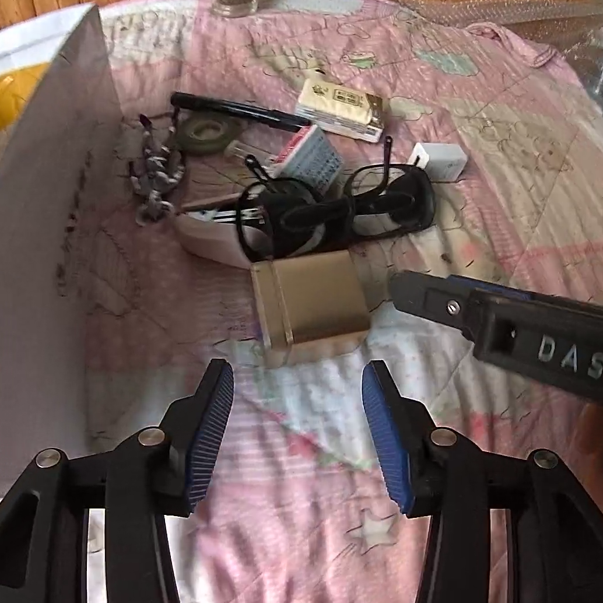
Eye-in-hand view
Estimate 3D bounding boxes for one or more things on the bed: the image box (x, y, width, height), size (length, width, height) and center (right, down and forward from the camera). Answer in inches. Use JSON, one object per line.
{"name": "small brown cardboard box", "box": [251, 251, 119, 116], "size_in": [2.0, 1.9, 1.8], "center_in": [0.1, 0.3, 7.5]}

